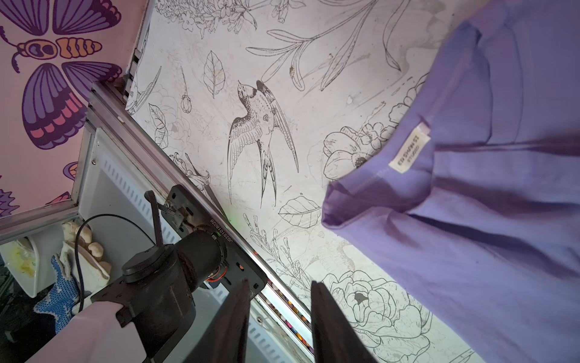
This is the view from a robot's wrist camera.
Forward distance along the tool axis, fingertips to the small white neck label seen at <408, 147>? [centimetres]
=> Moving straight along its axis, the tool tip reaches the level of the small white neck label seen at <408, 147> after 12.2 cm.
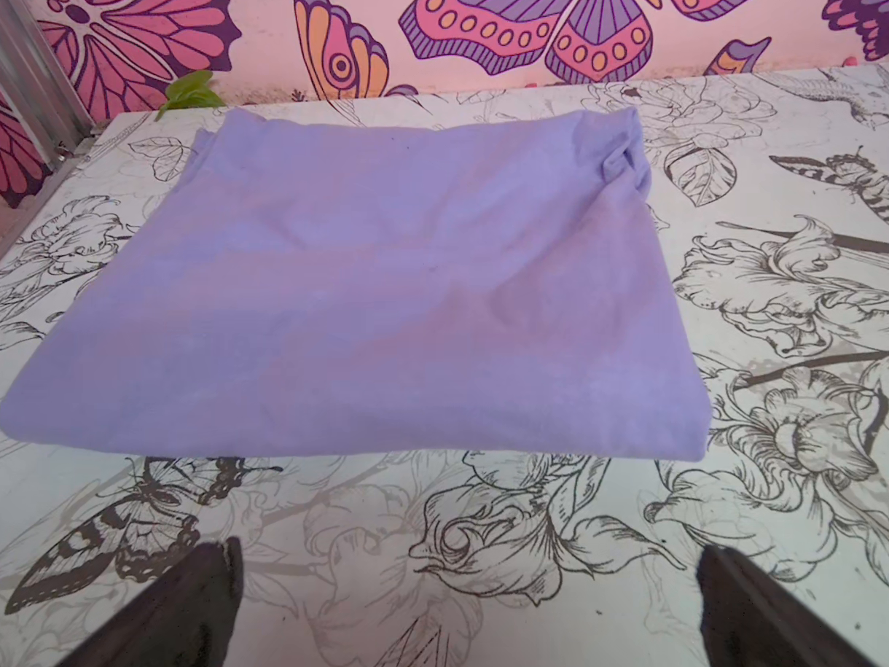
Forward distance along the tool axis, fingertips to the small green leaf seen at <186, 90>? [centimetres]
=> Moving straight along its axis, the tool tip reaches the level of the small green leaf seen at <186, 90> after 36.5 cm.
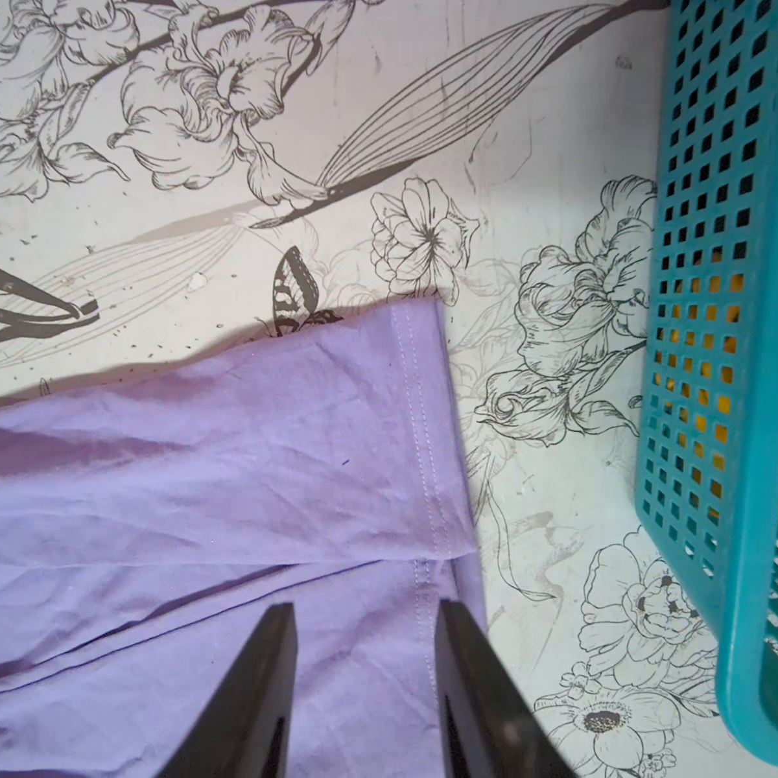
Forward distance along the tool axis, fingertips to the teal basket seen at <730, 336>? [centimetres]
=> Moving straight along its axis, the tool tip reaches the level of the teal basket seen at <730, 336> after 9.0 cm.
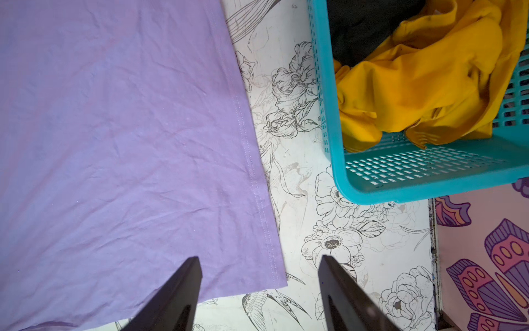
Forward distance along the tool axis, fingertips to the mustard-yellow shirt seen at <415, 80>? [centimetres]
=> Moving straight along its axis, the tool tip reaches the level of the mustard-yellow shirt seen at <415, 80> after 14.6 cm.
